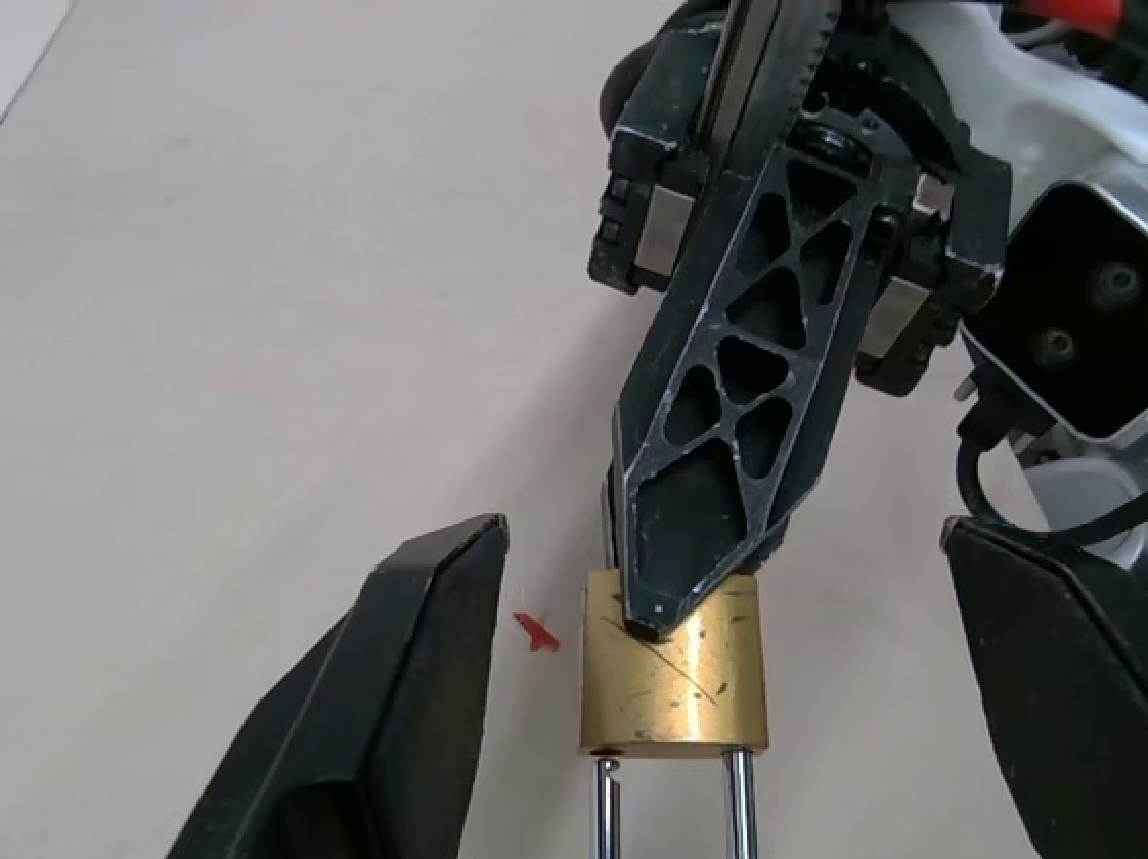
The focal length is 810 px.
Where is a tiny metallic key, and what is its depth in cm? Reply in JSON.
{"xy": [680, 696], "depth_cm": 8.9}
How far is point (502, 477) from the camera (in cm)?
24.6
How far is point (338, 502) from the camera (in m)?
0.23
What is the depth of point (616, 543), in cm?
9.7
